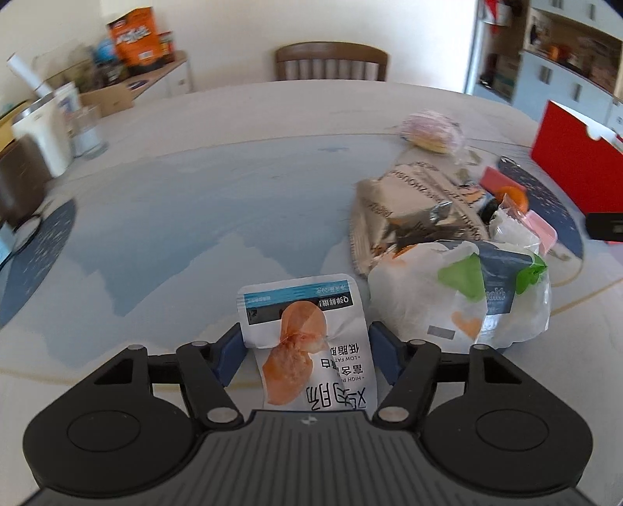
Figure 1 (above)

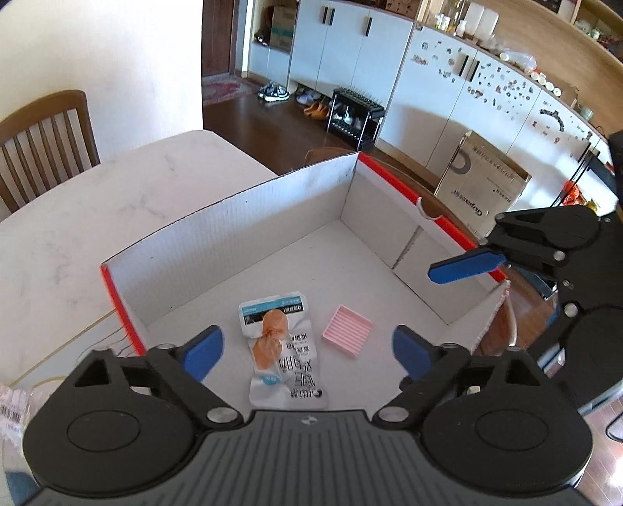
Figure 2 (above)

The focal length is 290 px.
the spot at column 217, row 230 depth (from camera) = 0.236 m.
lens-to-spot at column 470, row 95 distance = 1.257 m.
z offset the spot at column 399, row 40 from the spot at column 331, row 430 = 1.301 m.
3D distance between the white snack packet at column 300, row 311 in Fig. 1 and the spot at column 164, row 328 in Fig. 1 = 0.104 m.
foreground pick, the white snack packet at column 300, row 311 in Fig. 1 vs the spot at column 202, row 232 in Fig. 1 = The white snack packet at column 300, row 311 in Fig. 1.
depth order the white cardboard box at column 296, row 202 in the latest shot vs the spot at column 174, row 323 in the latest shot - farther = The white cardboard box at column 296, row 202 in the latest shot.
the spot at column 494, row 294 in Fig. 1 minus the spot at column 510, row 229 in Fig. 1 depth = -0.043 m.
